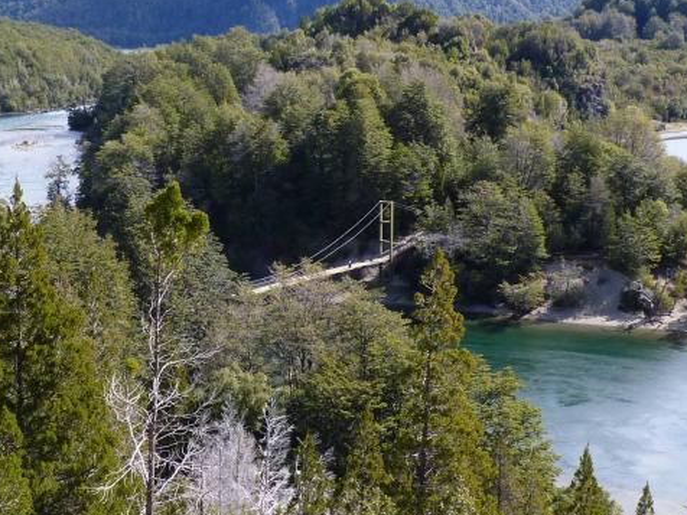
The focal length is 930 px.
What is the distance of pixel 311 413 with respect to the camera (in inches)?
1379

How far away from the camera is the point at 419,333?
24.4 metres

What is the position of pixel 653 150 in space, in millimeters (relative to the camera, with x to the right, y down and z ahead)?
(23585, -8208, 73411)

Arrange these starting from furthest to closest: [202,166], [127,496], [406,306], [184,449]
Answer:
[202,166] > [406,306] > [184,449] > [127,496]

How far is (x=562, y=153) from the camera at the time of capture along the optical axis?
241 ft

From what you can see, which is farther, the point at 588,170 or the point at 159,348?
the point at 588,170

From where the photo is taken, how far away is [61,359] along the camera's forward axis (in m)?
19.4

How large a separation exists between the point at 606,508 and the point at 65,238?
2551 centimetres

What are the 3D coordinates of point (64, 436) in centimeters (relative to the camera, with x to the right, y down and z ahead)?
(-591, 379, 1922)

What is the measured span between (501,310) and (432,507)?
4578 centimetres

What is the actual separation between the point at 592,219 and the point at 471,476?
49605 millimetres

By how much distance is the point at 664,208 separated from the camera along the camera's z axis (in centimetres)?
6734

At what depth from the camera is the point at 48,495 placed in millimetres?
18635

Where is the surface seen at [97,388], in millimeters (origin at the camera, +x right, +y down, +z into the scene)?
(-5320, 2838, 19679)

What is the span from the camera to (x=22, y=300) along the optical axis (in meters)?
19.4

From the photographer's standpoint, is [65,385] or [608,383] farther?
[608,383]

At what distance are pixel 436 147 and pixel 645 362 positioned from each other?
25366mm

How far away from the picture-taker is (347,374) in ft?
117

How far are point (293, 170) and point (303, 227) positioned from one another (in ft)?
15.3

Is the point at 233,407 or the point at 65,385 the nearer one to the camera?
the point at 65,385

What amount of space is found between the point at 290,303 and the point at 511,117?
39543 millimetres

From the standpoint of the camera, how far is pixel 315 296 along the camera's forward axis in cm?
4786

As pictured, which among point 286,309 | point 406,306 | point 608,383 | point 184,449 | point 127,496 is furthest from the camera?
point 406,306
